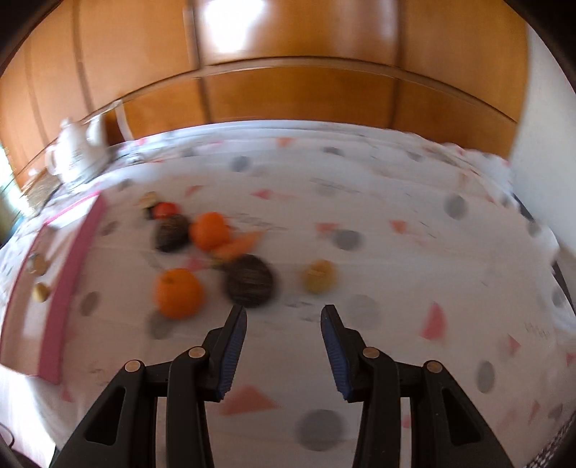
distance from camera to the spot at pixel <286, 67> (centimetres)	30.5
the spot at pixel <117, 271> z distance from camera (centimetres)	19.0
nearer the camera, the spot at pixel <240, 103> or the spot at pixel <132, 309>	spot at pixel <132, 309>
